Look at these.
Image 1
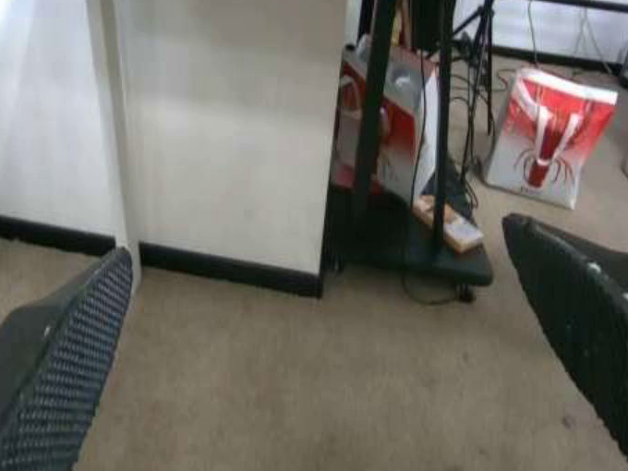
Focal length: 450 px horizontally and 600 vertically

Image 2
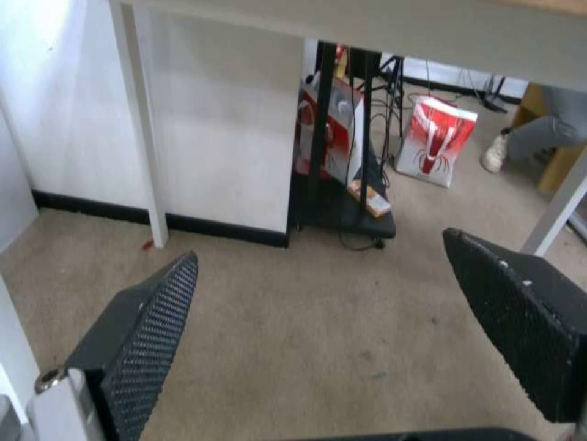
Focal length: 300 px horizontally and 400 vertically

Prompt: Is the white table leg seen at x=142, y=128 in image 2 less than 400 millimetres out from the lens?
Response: nope

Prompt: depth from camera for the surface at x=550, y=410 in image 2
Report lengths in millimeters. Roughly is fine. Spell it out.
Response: seventy-four millimetres

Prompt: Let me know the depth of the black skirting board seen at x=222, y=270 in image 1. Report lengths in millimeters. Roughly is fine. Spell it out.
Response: one thousand forty-nine millimetres

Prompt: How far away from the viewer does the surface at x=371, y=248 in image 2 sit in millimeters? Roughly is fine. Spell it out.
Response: one thousand one hundred fifty-nine millimetres

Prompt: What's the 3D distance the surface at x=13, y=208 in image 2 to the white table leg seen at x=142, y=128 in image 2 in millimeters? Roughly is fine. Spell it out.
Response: five hundred twenty millimetres

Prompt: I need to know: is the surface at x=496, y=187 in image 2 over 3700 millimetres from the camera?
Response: nope

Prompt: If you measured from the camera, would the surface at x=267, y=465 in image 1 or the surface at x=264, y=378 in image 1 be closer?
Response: the surface at x=267, y=465 in image 1

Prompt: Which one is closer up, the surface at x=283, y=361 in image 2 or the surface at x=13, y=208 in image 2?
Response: the surface at x=283, y=361 in image 2

